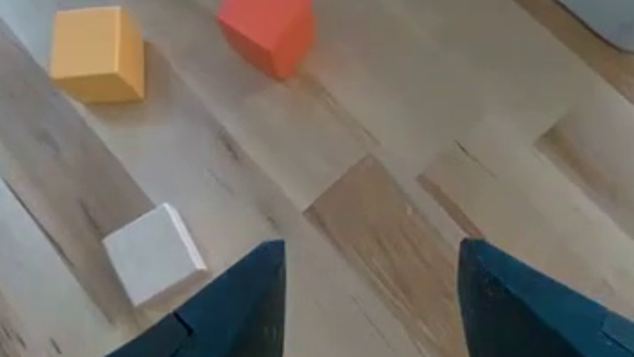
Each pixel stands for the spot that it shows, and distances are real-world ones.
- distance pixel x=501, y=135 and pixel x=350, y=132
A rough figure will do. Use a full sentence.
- The vector from pixel x=501, y=135 to pixel x=350, y=132 has a length of 6 centimetres.
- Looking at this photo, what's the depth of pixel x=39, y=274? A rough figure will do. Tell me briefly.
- The picture puts pixel x=39, y=274 at a depth of 24 centimetres.
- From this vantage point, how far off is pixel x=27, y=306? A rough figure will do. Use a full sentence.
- As far as I can tell, pixel x=27, y=306 is 24 centimetres from the camera.
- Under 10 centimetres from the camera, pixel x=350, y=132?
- no
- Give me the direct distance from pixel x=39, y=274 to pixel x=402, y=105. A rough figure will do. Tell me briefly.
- distance from pixel x=39, y=274 to pixel x=402, y=105 is roughly 17 centimetres
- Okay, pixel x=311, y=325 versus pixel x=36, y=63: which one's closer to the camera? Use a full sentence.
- Out of pixel x=311, y=325 and pixel x=36, y=63, closest to the camera is pixel x=311, y=325.
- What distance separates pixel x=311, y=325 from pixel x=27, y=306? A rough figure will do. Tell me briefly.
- Straight-line distance, pixel x=311, y=325 to pixel x=27, y=306: 12 centimetres.
